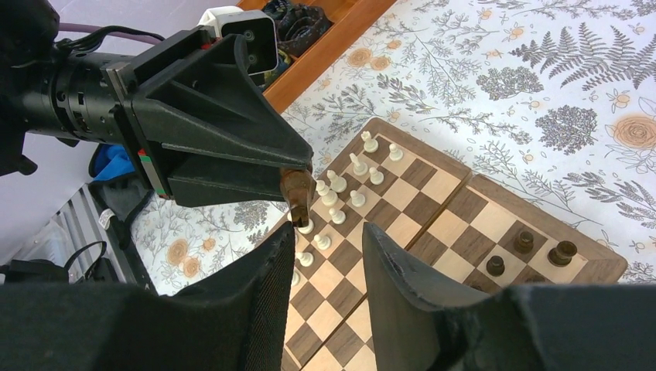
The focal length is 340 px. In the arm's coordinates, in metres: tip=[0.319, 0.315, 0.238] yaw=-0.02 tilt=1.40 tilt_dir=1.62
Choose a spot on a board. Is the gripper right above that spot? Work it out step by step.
Board: at (427, 177)
Where the gripper would land: (414, 311)
Offset right in the image: about 0.035 m
Offset up in the image: about 0.133 m
Image right, in the arm's axes = (cos(yaw), sin(yaw)) = (cos(-0.02), sin(-0.02)) = (1.000, -0.020)
Image up, in the arm's axes = (-sin(yaw), cos(yaw)) = (0.020, 1.000)
Move = offset right * image right + offset up * image up = 0.035 * (1.000, -0.020) + 0.133 * (0.020, 1.000) = (0.038, 0.132) m
New position = tip + move = (0.319, 0.315) + (0.038, 0.132) = (0.357, 0.447) m
Distance to move = sqrt(0.038^2 + 0.132^2) = 0.137 m
Lined up (within 0.02 m)? 0.137 >= 0.02, so no
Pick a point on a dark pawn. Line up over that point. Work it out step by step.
Dark pawn: at (561, 254)
Where the gripper would land: (414, 311)
Offset right in the image: about 0.129 m
Offset up in the image: about 0.027 m
Image right, in the arm's axes = (cos(yaw), sin(yaw)) = (cos(-0.02), sin(-0.02)) = (1.000, -0.020)
Image up, in the arm's axes = (-sin(yaw), cos(yaw)) = (0.020, 1.000)
Move = offset right * image right + offset up * image up = 0.129 * (1.000, -0.020) + 0.027 * (0.020, 1.000) = (0.130, 0.024) m
New position = tip + move = (0.319, 0.315) + (0.130, 0.024) = (0.449, 0.339) m
Distance to move = sqrt(0.130^2 + 0.024^2) = 0.132 m
Lined up before the move (within 0.02 m)? 0.132 >= 0.02, so no
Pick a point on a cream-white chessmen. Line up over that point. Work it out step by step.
Cream-white chessmen: at (370, 142)
Where the gripper would land: (414, 311)
Offset right in the image: about -0.023 m
Offset up in the image: about 0.190 m
Image right, in the arm's axes = (cos(yaw), sin(yaw)) = (cos(-0.02), sin(-0.02)) = (1.000, -0.020)
Image up, in the arm's axes = (-sin(yaw), cos(yaw)) = (0.020, 1.000)
Move = offset right * image right + offset up * image up = -0.023 * (1.000, -0.020) + 0.190 * (0.020, 1.000) = (-0.019, 0.190) m
New position = tip + move = (0.319, 0.315) + (-0.019, 0.190) = (0.300, 0.505) m
Distance to move = sqrt((-0.019)^2 + 0.190^2) = 0.191 m
Lined up before the move (within 0.02 m)? 0.191 >= 0.02, so no
